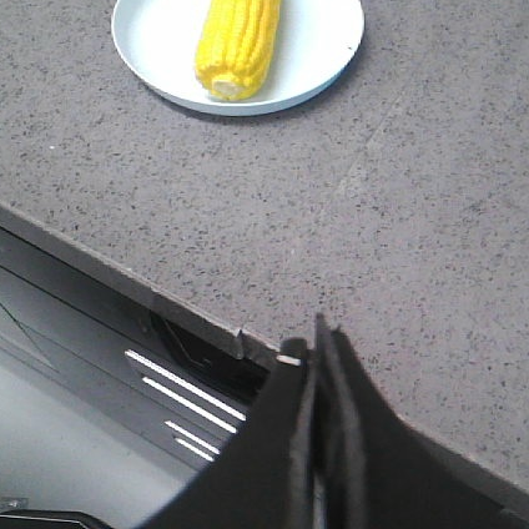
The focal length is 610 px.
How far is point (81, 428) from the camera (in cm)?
109.6
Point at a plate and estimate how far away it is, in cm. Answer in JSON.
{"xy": [162, 8], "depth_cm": 48.1}
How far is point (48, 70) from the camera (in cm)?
44.5
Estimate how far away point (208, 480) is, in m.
0.07
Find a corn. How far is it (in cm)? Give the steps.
Location: (237, 43)
Opposite edges: (211, 3), (277, 23)
Size in pixels = √((277 − 211)² + (23 − 3)²) = 69 px
True size ≈ 4.7 cm
Depth = focal length × true size ÷ size in pixels = 610 × 4.7 ÷ 69 = 41.6 cm
